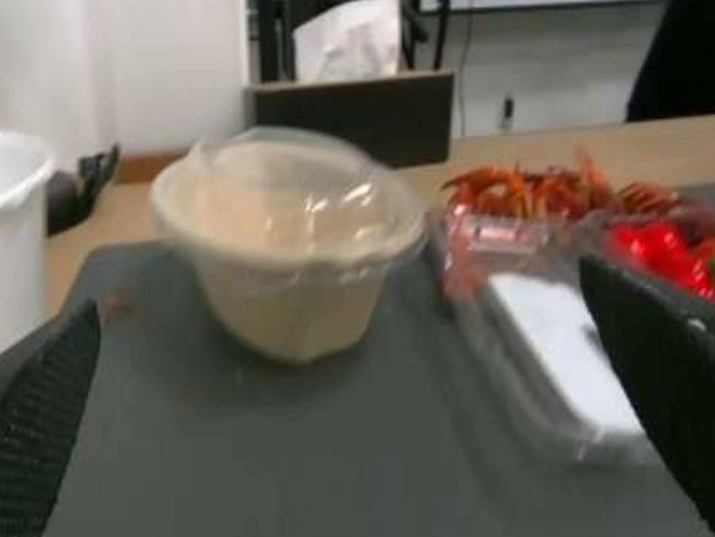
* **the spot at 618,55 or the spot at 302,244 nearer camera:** The spot at 302,244.
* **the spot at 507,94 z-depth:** 117.3 inches.
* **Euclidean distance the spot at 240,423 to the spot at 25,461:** 8.0 inches.
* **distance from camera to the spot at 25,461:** 3.3 inches.
